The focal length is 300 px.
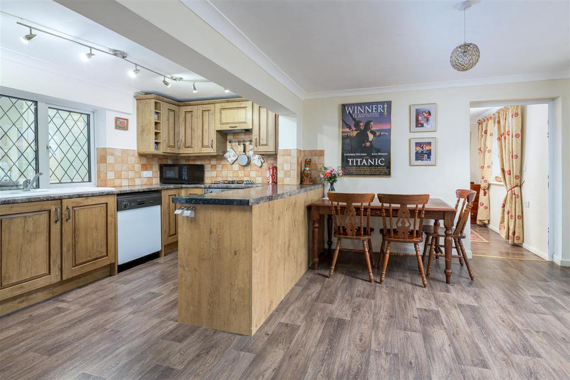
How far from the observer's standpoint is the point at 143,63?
3.19m

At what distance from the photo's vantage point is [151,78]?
3.68m

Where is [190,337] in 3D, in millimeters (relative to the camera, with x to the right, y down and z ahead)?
(-633, 990, 2025)

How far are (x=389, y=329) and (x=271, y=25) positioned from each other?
244 cm

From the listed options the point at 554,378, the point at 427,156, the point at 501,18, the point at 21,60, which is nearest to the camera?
the point at 554,378

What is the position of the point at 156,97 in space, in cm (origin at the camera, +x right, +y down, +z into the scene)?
(-182, -131, 426)

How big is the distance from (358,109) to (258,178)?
5.93ft

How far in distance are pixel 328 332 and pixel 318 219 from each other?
1.49 meters

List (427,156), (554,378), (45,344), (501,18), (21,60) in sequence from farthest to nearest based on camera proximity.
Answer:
(427,156), (21,60), (501,18), (45,344), (554,378)

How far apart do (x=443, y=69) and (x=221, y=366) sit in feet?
11.8

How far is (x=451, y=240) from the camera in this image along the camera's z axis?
9.91ft

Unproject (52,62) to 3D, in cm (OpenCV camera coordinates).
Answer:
(-241, -133, 312)

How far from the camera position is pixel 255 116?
4.36 meters

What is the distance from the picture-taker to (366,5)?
82.7 inches

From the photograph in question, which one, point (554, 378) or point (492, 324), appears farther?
point (492, 324)

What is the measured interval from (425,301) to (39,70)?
4.32 metres

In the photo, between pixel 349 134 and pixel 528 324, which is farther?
pixel 349 134

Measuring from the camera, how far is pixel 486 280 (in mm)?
3064

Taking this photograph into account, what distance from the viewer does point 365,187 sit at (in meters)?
4.25

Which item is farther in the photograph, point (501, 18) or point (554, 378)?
point (501, 18)

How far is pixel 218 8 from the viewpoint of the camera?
2105 millimetres

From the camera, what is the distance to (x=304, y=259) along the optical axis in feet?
10.9

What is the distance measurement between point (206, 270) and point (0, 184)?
8.07 ft
